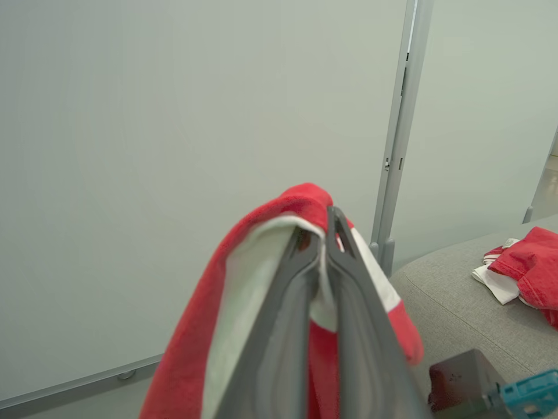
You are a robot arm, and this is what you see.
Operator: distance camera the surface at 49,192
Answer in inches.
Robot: Around 18.5in.
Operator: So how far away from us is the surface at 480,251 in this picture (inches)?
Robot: 21.9in from the camera.
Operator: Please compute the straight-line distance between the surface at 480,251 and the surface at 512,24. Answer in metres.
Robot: Looks like 0.740m.
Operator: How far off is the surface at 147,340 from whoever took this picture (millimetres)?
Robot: The camera is 639mm from the surface at 147,340.
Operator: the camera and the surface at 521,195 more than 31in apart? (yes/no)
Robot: Yes.
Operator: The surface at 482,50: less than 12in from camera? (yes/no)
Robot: No.
